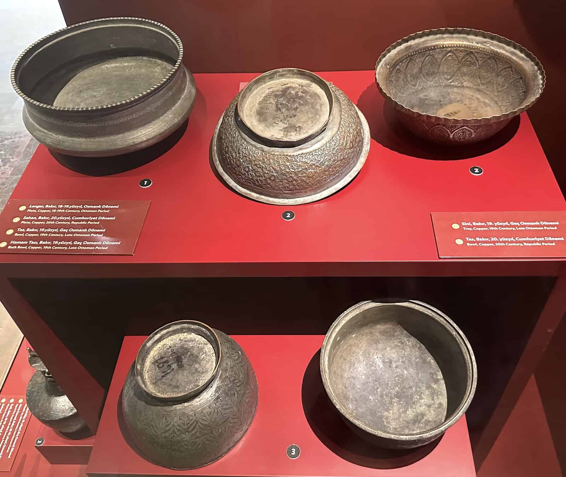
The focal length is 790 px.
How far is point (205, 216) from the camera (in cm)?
99.8
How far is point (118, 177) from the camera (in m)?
1.049
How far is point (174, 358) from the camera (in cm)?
95.8
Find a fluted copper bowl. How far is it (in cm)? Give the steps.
Location: (458, 83)
Endpoints: (377, 81), (543, 84)
Apparent size = sqrt((543 - 377)^2 + (84 - 81)^2) = 166 px
Physical size ≈ 23.0 cm
Distance from the camera = focal length * physical size / apparent size = 790 * 23.0 / 166 = 109.5 cm
